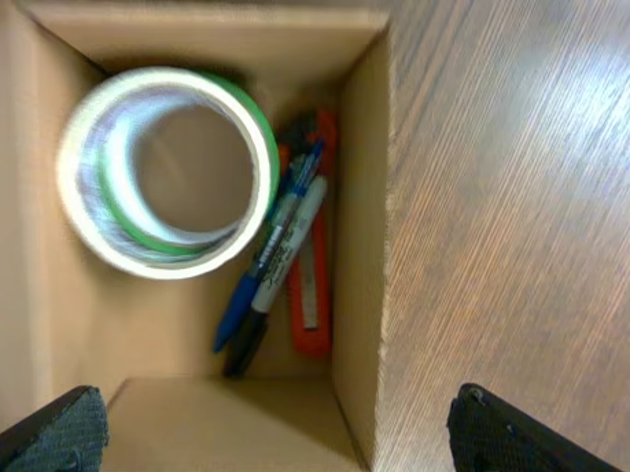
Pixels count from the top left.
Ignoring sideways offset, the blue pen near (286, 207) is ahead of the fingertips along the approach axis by 17.2cm.
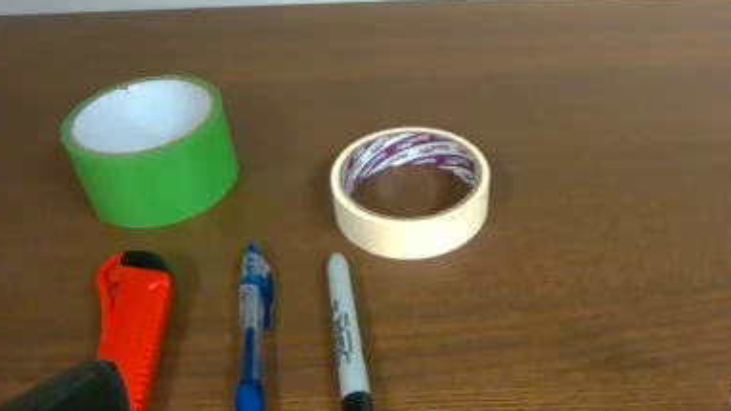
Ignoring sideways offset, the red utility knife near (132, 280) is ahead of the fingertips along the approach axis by 17.8cm.
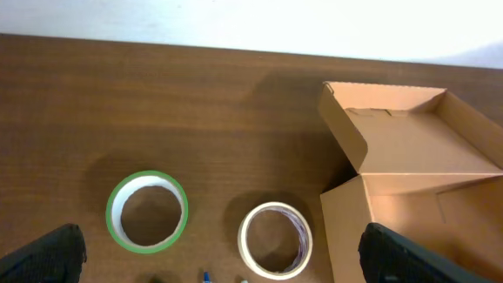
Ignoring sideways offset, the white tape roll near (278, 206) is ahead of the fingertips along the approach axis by 21.6cm.
